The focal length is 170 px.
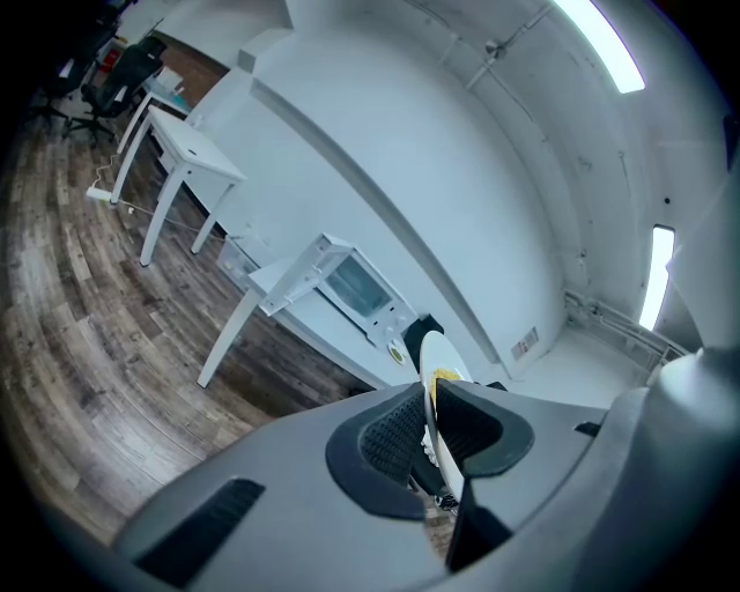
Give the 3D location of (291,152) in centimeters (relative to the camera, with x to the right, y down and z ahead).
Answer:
(-79.5, -140.9, 132.8)

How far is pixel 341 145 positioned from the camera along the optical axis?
4.153ft

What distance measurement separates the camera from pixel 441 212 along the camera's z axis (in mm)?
1575

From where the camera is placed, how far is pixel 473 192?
1.523 m

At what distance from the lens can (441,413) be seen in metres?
0.092

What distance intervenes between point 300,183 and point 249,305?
1.503 metres

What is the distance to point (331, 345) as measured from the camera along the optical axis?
1.932ft

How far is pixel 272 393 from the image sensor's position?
99.1cm

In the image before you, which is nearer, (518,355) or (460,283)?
(460,283)

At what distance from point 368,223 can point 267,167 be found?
1.200m

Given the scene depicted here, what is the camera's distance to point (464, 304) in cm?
208.1

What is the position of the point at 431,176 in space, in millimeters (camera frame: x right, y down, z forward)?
(560, -1152, 1441)

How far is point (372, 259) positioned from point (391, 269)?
0.232 metres

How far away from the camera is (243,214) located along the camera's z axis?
151.6 cm

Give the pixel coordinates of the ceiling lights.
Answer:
(601, 47)

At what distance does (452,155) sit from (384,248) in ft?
3.915

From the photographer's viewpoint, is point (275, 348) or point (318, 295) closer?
point (318, 295)

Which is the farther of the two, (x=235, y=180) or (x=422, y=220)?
(x=422, y=220)
